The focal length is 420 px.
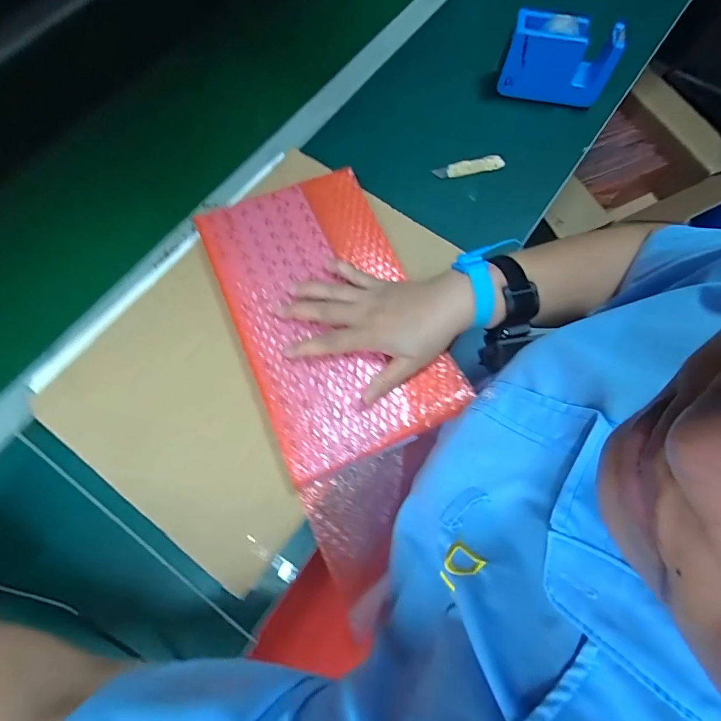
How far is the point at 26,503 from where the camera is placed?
394mm

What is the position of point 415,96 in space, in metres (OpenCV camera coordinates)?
(0.073, -0.349, 0.553)

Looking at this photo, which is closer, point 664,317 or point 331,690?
point 331,690

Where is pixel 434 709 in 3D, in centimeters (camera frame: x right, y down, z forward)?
(3.2, 15.1, 18.1)

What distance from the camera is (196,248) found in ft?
1.508

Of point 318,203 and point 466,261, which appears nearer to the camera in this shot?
point 466,261

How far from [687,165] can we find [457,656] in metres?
1.534

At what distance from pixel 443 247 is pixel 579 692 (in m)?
0.406

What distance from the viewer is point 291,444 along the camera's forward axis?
0.383 m

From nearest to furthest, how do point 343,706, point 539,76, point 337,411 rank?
point 343,706
point 337,411
point 539,76

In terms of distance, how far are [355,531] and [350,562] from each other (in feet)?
0.086

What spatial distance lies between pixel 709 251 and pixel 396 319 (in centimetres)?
23.9

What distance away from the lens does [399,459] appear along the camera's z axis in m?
0.405

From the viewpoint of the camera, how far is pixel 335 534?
382mm

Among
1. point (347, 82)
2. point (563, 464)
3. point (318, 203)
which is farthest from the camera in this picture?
point (347, 82)

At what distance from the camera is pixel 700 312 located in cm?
25.6

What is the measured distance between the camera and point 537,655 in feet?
0.588

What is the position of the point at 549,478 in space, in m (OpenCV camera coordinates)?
(0.112, 0.070, 0.249)

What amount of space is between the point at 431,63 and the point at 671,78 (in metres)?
1.327

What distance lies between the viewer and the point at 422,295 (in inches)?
15.73

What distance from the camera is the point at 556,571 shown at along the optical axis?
0.196 metres

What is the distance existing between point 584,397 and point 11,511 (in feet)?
1.615
